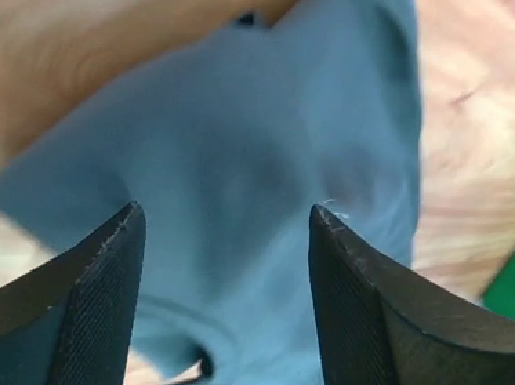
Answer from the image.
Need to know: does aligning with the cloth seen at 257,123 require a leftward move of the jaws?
no
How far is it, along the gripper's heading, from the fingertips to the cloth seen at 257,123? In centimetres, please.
4.5
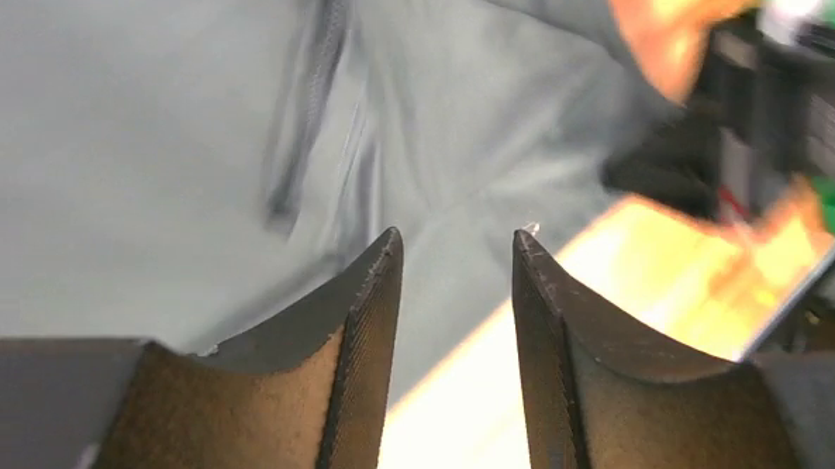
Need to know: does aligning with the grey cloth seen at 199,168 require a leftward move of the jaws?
yes
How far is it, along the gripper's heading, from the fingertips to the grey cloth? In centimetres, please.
7.7
